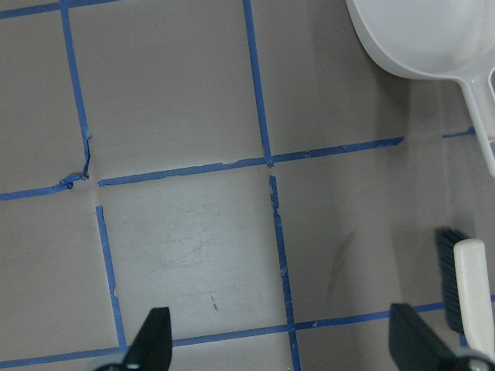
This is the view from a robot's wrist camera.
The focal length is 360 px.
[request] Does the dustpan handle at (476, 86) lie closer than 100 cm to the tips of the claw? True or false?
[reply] True.
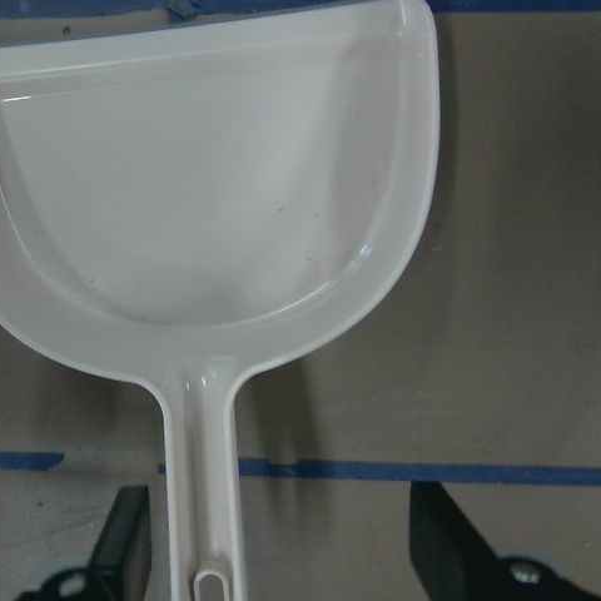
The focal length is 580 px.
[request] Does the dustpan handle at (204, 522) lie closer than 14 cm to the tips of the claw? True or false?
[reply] True.
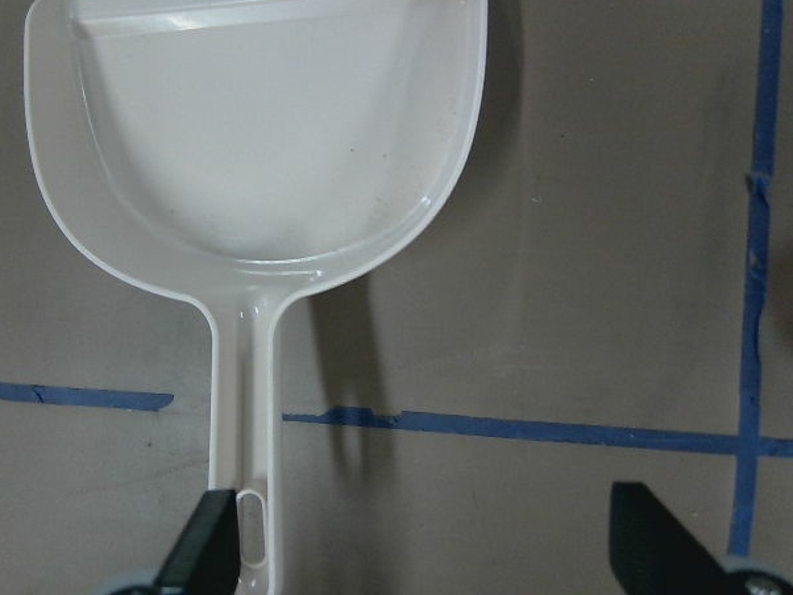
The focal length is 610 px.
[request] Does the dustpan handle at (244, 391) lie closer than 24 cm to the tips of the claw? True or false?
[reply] True.
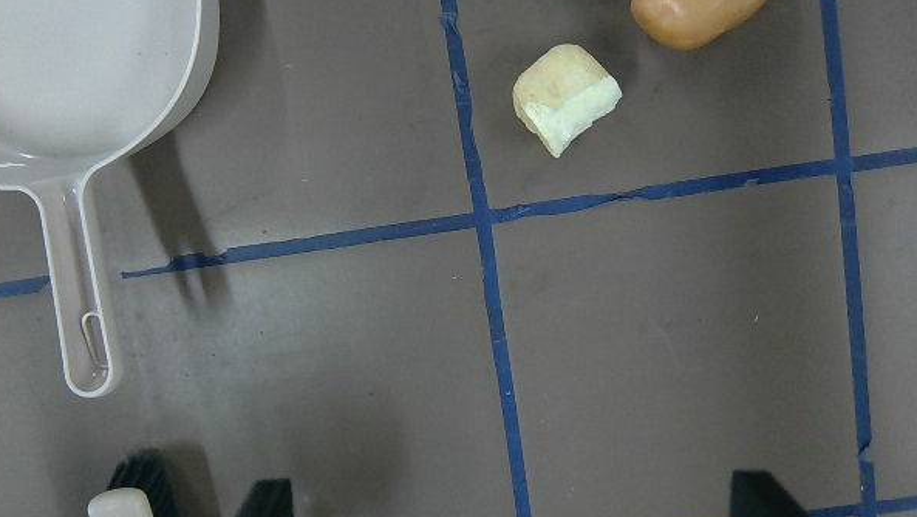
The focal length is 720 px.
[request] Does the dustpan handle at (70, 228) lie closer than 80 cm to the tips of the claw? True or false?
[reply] True.
